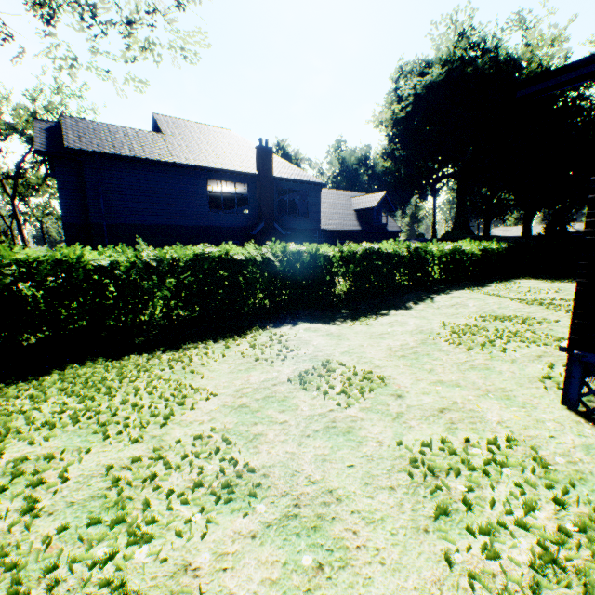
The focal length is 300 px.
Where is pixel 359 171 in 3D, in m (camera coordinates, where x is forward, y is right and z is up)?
(70.25, 14.60, 29.75)

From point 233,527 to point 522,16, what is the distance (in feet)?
198

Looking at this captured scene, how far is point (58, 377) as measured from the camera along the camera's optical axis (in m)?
5.60

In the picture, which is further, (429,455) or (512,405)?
(512,405)

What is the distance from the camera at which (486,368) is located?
6164mm

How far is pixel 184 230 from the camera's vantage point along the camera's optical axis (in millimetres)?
17875

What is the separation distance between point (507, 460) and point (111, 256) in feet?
29.1

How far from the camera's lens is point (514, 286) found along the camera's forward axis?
52.2 ft

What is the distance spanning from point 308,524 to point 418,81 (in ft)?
177

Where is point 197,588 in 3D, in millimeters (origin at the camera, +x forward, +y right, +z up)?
(2137, -718, -2087)

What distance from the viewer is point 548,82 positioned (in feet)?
11.0

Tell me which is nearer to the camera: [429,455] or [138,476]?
[138,476]

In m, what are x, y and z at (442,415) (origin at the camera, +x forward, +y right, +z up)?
(3.92, 1.92, -1.55)

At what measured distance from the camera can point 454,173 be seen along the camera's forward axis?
51656 millimetres

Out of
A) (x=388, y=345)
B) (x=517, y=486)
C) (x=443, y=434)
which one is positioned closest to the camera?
(x=517, y=486)

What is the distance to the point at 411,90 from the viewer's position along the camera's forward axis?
4184 cm

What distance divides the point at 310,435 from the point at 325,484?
800mm

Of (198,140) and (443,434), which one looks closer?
(443,434)

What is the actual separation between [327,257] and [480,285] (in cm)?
985

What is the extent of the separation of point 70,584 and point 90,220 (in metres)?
16.9

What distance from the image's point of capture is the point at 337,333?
8.31 meters

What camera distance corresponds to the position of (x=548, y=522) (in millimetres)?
2547

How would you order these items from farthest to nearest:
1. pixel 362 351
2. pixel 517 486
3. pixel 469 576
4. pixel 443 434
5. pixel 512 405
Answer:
pixel 362 351 > pixel 512 405 > pixel 443 434 > pixel 517 486 > pixel 469 576
